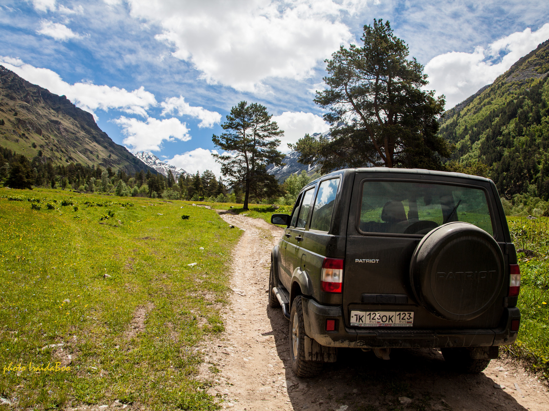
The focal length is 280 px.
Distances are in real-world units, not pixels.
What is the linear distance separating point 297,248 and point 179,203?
133ft

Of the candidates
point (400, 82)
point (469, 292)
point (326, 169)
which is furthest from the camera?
point (326, 169)

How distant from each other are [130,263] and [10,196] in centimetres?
1604

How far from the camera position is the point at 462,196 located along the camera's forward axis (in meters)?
3.19

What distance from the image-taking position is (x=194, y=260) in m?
9.47

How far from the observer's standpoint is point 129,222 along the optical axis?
15070 mm

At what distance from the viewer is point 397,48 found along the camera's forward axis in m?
19.5

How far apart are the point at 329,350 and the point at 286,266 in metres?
1.70

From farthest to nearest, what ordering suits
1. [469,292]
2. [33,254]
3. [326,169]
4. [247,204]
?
[247,204] → [326,169] → [33,254] → [469,292]

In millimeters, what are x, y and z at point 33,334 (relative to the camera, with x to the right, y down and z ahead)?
(-3268, 1752, 3787)

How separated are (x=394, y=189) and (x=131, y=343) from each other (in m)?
4.26

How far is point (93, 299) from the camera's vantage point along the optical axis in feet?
17.3

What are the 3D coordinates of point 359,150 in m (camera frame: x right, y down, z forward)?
(6.56, -4.25, 21.51)

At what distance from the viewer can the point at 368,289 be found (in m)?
2.84

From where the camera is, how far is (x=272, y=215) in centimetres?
596

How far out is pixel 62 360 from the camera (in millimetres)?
3450

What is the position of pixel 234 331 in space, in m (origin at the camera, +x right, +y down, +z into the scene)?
(-0.73, 2.30, 5.09)

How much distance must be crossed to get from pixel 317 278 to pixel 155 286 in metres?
5.09

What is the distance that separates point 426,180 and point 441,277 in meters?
1.08

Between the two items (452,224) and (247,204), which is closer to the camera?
(452,224)

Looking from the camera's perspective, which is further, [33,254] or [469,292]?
[33,254]

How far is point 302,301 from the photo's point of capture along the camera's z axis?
334cm
